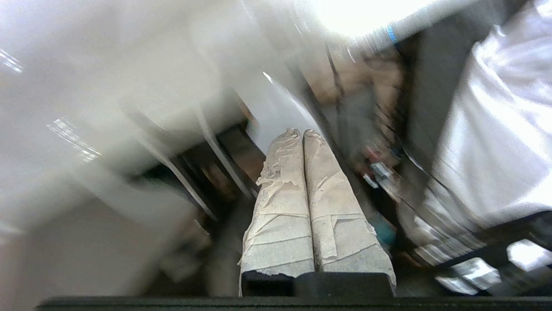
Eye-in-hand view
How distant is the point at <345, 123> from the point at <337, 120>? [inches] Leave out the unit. 1.3
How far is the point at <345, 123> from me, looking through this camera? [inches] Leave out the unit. 36.9
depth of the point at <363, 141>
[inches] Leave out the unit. 39.5
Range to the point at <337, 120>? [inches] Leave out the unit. 36.3
